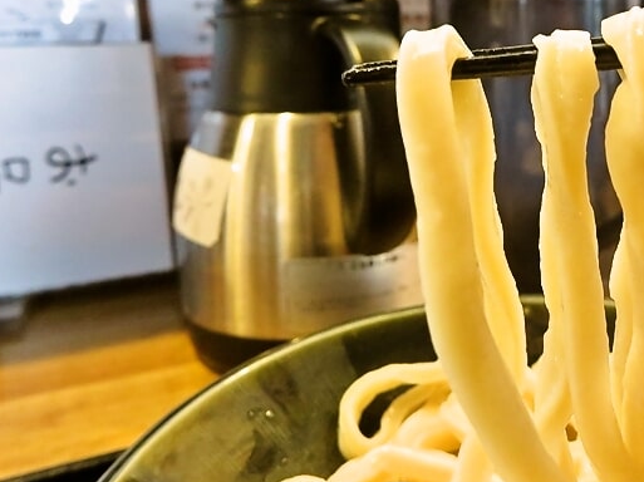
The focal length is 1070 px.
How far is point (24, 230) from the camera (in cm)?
64.0
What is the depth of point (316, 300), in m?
0.564
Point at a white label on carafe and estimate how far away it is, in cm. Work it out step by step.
Position in the image: (349, 286)
Endpoints: (284, 299), (418, 274)
Size in the image = √((418 - 284)² + (299 - 274)²) = 136 px
True size ≈ 7.3 cm
Distance from the camera = focal length · true size / size in the image = 1070 · 7.3 / 136 = 57.4 cm
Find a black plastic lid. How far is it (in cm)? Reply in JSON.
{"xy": [294, 37], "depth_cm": 54.5}
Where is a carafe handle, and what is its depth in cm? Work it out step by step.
Position in the image: (378, 139)
Endpoints: (358, 19), (388, 247)
Size in the image = √((388 - 358)² + (247 - 19)²) = 230 px
True size ≈ 11.4 cm
Distance from the camera = focal length · true size / size in the image = 1070 · 11.4 / 230 = 53.0 cm
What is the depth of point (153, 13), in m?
0.680
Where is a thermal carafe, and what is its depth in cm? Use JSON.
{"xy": [294, 166], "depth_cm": 55.3}
